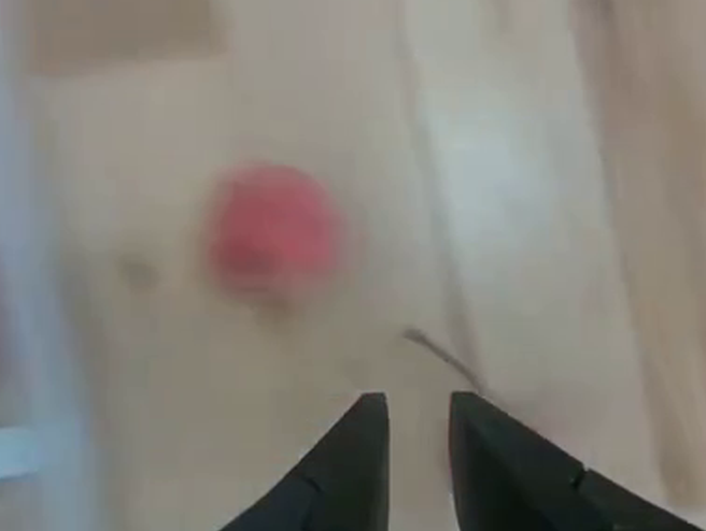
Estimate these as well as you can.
**Question:** How far away from the viewer does the tub near (6,447) sit?
**Answer:** 143 mm.

**Question:** How far away from the viewer does the small red fruit near (271,234) sit?
**Answer:** 132 mm.

**Question:** To grasp the small red fruit near (271,234), what opening width is needed?
**Answer:** 33 mm.

